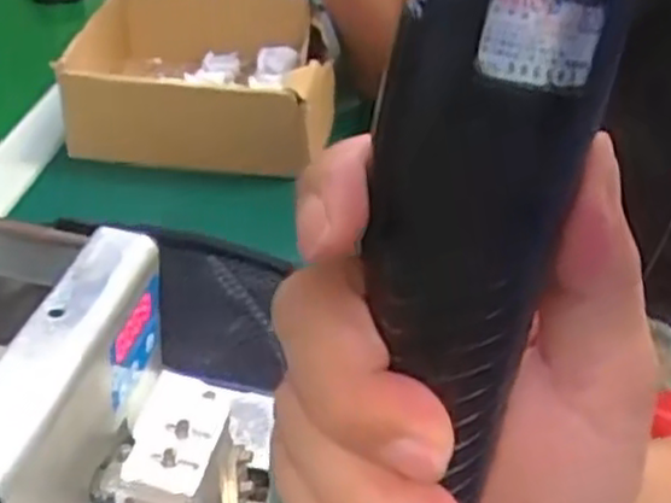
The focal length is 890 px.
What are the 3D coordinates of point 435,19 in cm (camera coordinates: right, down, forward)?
(1.8, -4.1, 16.0)

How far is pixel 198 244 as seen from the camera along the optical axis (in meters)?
0.423

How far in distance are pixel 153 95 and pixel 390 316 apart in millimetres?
465

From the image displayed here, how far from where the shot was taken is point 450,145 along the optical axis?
0.546 ft

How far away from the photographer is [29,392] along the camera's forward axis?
25.9cm

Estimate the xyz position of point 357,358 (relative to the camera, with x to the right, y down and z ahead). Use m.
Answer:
(0.005, 0.022, 0.182)

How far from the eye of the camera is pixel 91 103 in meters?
0.622

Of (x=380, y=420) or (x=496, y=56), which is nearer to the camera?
(x=496, y=56)

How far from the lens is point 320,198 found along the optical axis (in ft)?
0.582

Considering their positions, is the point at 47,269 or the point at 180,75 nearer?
the point at 47,269

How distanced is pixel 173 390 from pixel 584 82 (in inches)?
9.07

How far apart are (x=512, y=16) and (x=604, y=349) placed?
82 mm

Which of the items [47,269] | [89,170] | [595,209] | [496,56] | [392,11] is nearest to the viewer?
[496,56]

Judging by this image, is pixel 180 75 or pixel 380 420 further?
pixel 180 75

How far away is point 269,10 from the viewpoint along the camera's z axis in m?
0.791

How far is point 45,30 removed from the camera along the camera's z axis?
3.993ft

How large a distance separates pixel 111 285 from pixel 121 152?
0.375 meters

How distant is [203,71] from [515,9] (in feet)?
2.143

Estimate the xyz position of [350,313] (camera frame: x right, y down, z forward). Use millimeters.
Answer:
(3, 13, 188)

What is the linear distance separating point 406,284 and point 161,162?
0.510m

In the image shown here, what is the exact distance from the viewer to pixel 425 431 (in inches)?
7.17

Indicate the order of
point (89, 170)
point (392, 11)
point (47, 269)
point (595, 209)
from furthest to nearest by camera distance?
point (392, 11) > point (89, 170) > point (47, 269) > point (595, 209)

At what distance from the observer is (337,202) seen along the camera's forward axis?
0.176 m
